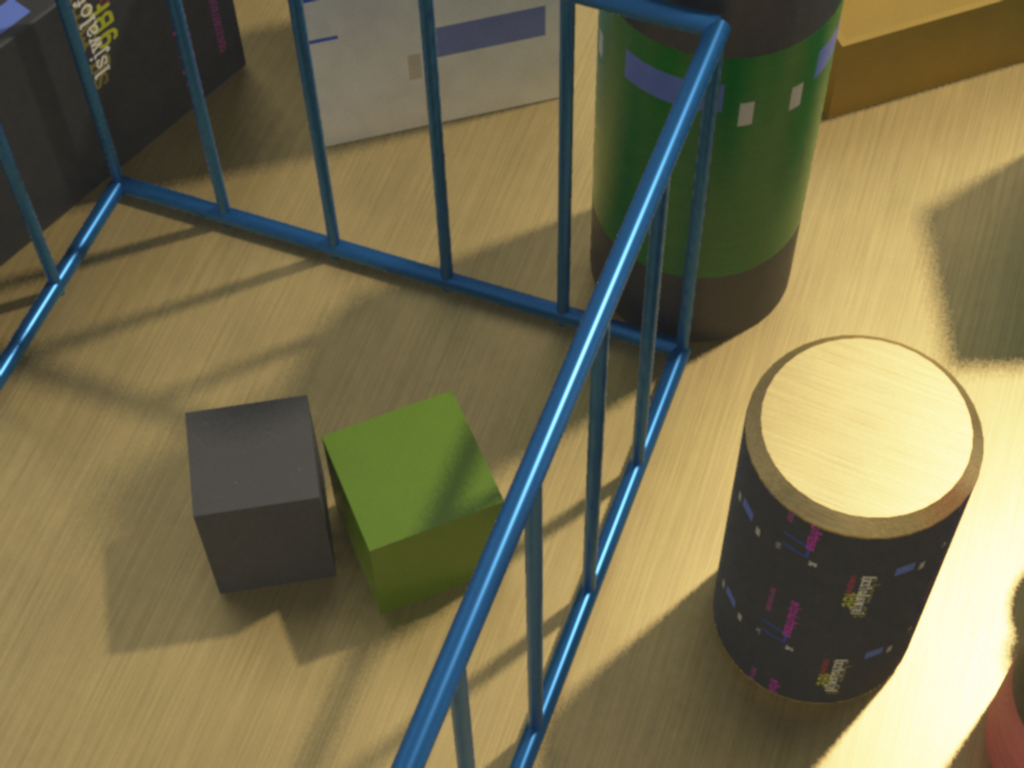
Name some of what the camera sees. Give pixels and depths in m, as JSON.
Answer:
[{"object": "block", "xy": [260, 494], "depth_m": 0.560}, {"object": "can", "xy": [842, 514], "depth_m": 0.478}]

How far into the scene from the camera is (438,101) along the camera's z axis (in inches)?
22.88

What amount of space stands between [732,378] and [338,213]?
16.7 cm

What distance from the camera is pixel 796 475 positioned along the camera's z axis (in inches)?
19.05

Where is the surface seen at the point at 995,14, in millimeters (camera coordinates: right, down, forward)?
(189, -144, 696)

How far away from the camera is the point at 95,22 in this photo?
0.645 m

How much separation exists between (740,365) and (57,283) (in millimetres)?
255

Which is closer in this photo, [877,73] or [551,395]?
[551,395]

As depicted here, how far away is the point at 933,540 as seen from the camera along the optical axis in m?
0.490

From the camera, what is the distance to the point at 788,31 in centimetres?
52.5

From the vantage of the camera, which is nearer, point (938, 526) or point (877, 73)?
point (938, 526)

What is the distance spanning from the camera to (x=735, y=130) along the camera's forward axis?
1.826 ft

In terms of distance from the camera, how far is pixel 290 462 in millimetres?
567

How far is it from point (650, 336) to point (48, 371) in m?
0.236

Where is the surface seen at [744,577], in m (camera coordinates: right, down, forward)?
(0.070, 0.058, 0.536)

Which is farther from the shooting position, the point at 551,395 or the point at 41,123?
the point at 41,123

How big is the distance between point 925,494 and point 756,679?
0.120m

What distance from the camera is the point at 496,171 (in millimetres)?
701
